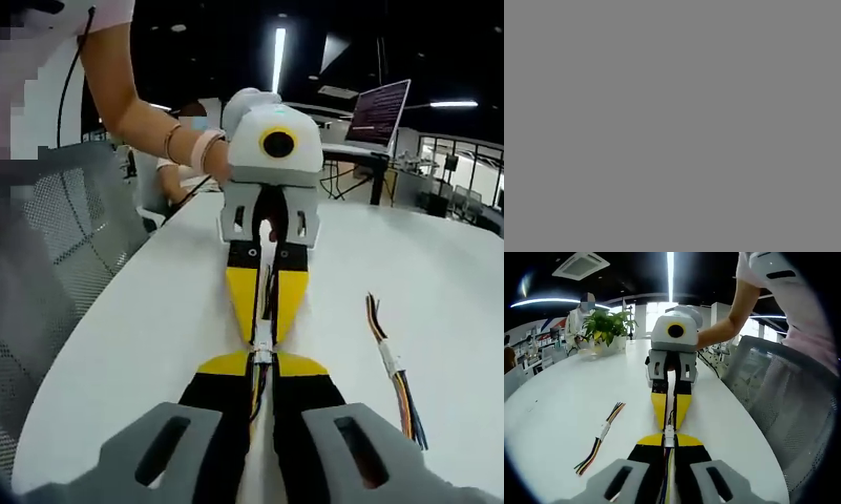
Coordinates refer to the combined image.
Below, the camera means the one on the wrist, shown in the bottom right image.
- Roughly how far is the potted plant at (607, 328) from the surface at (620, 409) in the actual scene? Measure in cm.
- Approx. 56 cm.
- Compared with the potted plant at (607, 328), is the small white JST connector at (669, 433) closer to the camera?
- Yep.
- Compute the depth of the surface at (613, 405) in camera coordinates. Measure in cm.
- Approx. 20 cm.
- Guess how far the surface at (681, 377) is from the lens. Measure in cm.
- Approx. 17 cm.
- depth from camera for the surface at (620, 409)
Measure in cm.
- Approx. 19 cm.
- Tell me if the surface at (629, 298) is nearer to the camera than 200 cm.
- Nope.
